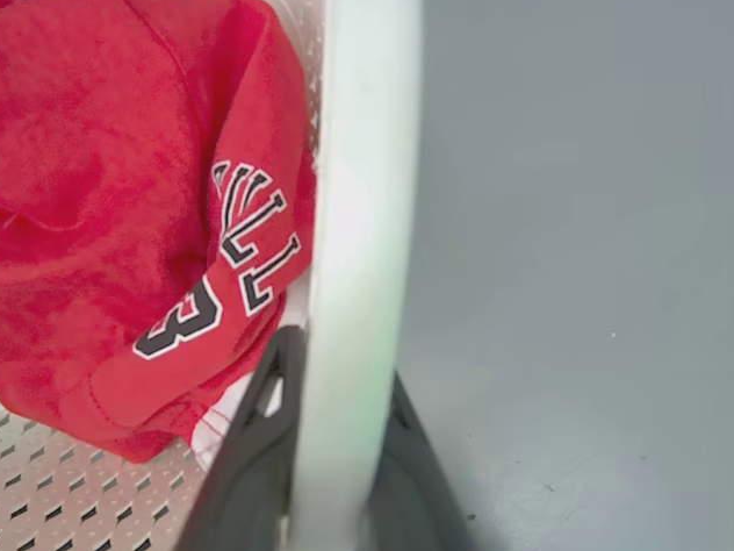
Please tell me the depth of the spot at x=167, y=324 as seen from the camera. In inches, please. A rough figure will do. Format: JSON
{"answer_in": 6}
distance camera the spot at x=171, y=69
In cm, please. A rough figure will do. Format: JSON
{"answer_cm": 17}
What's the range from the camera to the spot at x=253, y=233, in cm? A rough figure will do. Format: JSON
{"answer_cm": 15}
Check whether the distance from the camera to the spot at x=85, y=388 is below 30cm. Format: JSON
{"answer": true}
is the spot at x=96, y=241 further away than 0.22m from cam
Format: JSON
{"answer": false}
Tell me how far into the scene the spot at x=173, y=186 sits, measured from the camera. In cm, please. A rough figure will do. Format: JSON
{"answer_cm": 17}
